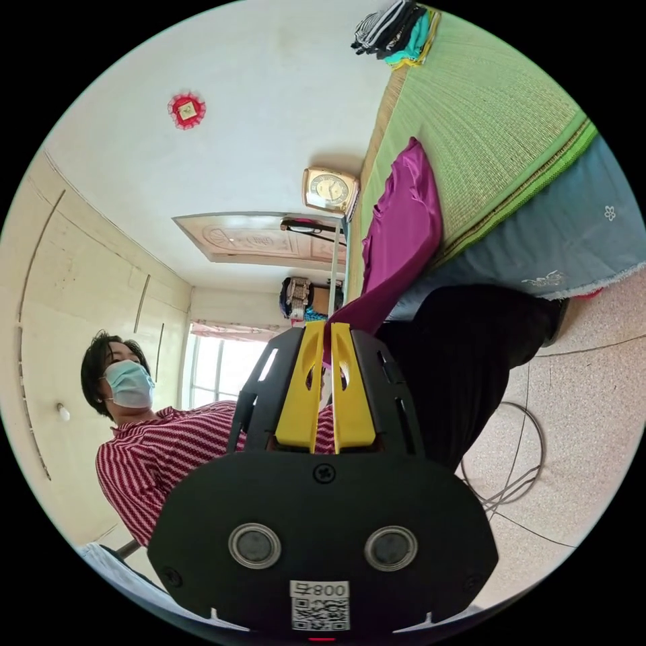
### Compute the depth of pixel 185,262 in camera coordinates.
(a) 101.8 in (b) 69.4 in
b

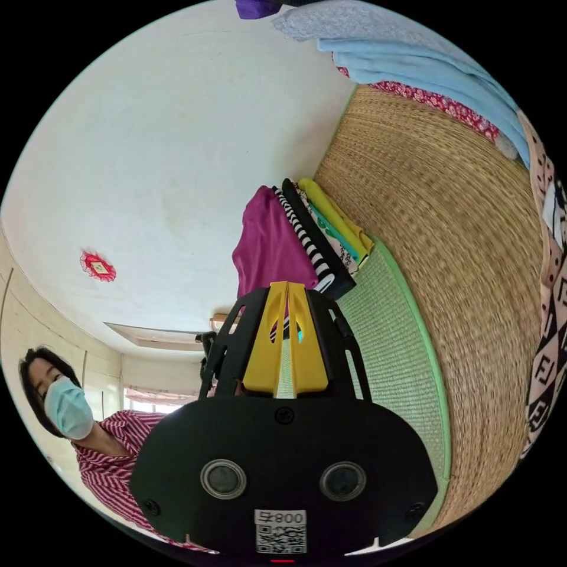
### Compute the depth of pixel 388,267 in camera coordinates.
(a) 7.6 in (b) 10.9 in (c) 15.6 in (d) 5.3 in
b

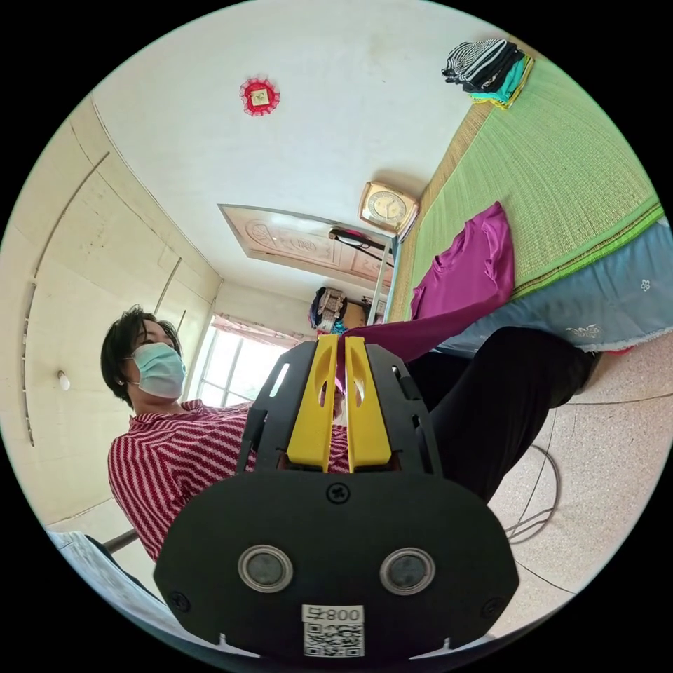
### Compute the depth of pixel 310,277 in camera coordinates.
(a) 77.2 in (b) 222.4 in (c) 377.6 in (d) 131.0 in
a

